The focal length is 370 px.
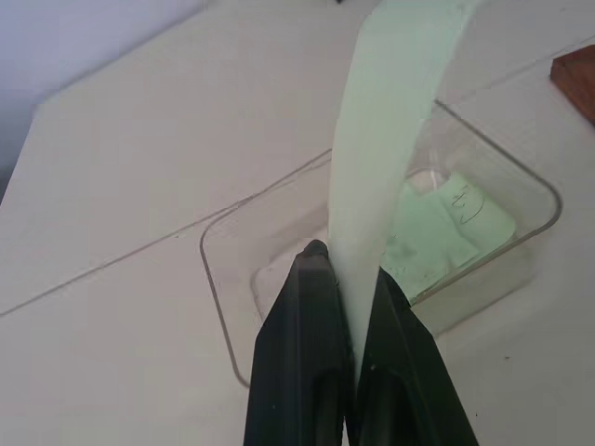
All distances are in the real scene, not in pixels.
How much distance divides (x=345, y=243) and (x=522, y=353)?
0.143m

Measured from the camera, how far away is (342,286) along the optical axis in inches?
2.91

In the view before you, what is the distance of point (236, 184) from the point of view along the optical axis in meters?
0.303

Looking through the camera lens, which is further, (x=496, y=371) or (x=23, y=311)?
(x=23, y=311)

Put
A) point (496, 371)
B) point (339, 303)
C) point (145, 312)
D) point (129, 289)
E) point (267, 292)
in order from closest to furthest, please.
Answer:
point (339, 303)
point (496, 371)
point (267, 292)
point (145, 312)
point (129, 289)

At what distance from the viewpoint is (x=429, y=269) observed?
0.198 meters

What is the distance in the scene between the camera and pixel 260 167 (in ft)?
0.990

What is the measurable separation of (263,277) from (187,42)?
0.405 metres

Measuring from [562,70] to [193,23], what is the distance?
1.563 ft

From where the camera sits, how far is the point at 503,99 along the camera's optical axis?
0.807ft

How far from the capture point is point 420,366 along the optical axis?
0.198 ft

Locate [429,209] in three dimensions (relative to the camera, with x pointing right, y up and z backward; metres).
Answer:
(0.078, 0.009, -0.216)

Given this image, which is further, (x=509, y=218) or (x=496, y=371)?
(x=509, y=218)

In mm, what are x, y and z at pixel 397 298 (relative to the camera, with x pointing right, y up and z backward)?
(19, -14, -71)

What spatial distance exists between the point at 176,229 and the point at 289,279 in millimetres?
248

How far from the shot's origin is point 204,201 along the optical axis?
0.309 metres

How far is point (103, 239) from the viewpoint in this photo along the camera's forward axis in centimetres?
33.8
